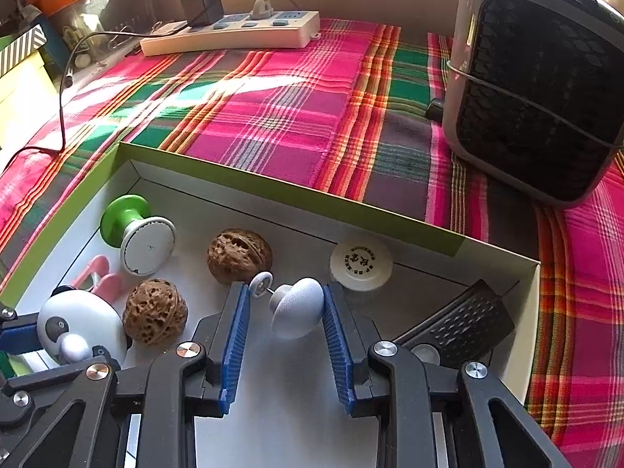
> Viewed in portrait after an anticlockwise quarter-turn, does the white panda-face toy lie toward the top or bottom? Return JSON.
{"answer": "bottom"}
> To put a marker next to the white round cap located at (360, 263) on the side nearest the white panda-face toy, should it go on the left or right of the white round cap located at (360, 263) in the photo? Return JSON.
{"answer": "left"}
